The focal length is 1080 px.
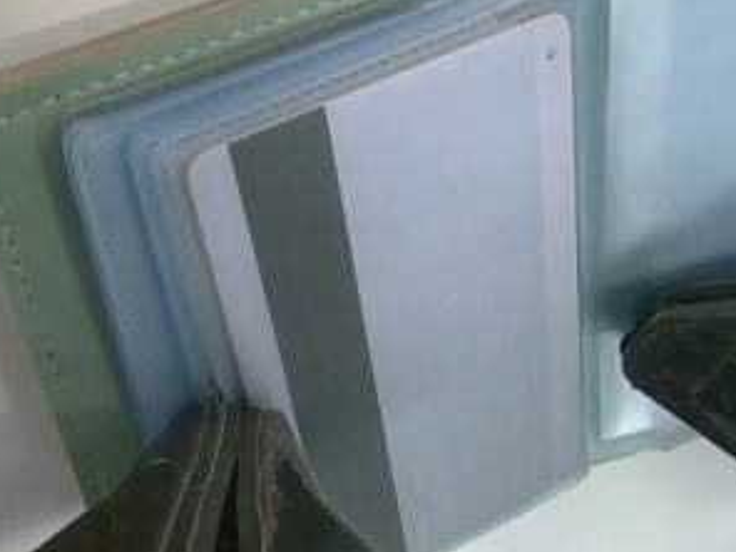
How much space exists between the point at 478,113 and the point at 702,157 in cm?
4.3

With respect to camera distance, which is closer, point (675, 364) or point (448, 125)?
point (448, 125)

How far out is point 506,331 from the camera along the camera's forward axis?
0.17 meters

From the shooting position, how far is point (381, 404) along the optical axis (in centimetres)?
16.1

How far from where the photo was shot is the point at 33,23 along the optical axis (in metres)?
0.12

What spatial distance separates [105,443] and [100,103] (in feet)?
0.16

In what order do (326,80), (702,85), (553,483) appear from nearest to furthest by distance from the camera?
(326,80)
(702,85)
(553,483)

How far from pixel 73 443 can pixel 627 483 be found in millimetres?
119

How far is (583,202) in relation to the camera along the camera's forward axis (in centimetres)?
16.5

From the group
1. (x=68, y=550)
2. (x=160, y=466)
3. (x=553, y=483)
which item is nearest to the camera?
(x=68, y=550)

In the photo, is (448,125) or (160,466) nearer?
(160,466)

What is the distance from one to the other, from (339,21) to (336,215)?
0.03 metres

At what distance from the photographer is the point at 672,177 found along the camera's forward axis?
0.17 meters

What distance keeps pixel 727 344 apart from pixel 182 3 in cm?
9.6

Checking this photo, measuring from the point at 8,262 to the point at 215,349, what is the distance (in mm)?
30

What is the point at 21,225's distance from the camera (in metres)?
0.13

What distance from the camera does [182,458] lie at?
0.12 meters

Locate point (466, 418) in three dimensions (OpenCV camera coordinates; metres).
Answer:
(0.015, 0.023, 0.172)

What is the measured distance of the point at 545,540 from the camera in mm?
213

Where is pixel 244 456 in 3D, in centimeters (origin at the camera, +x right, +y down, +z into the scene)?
(-1.4, 2.0, 11.9)

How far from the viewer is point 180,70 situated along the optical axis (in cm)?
13.0

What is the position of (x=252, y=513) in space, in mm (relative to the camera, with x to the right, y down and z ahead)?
(-11, 22, 99)

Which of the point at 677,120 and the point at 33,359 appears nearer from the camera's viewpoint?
the point at 33,359
